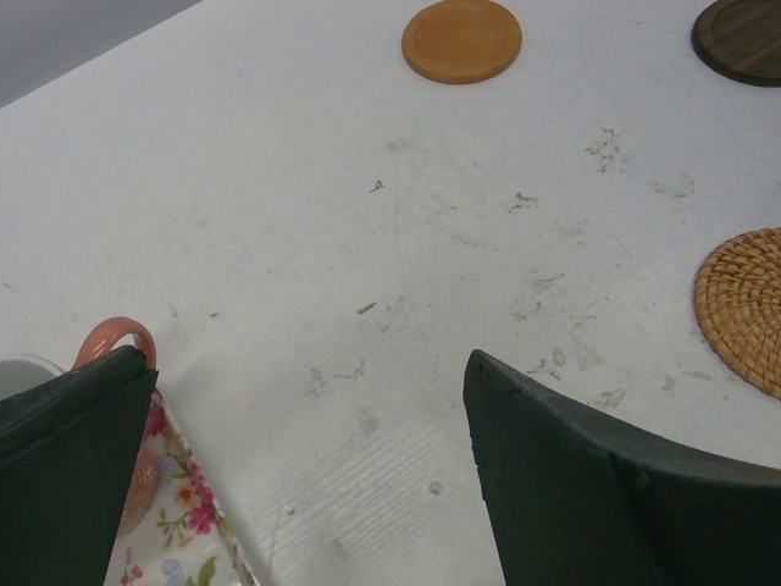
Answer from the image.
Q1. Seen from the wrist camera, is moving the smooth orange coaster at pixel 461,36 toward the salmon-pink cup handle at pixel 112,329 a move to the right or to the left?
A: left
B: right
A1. A

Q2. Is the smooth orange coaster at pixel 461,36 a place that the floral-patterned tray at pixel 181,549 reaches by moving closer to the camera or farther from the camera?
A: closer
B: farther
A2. B

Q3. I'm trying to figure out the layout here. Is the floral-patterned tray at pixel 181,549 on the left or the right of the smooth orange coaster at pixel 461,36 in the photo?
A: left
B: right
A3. A

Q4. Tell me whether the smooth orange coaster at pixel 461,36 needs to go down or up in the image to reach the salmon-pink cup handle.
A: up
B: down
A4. B

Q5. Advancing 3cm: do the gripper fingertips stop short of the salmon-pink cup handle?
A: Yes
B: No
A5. A

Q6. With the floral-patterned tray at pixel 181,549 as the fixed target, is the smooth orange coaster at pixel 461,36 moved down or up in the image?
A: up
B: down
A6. B

